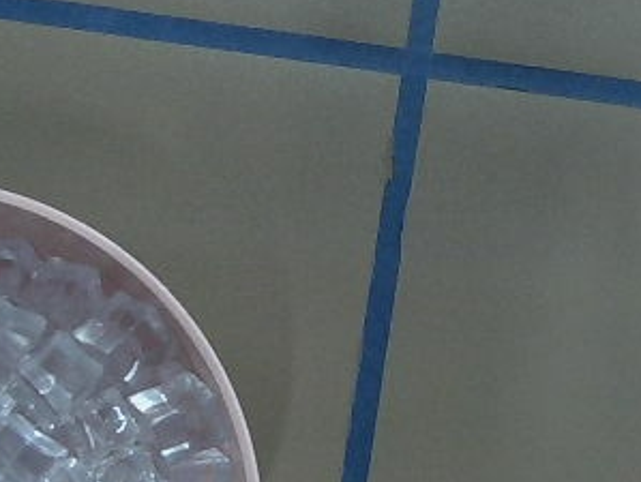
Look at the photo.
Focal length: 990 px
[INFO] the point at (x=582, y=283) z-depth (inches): 15
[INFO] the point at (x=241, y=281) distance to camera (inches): 15
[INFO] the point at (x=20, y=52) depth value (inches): 15
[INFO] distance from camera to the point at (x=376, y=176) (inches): 15
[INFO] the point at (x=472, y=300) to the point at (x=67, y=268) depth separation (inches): 2
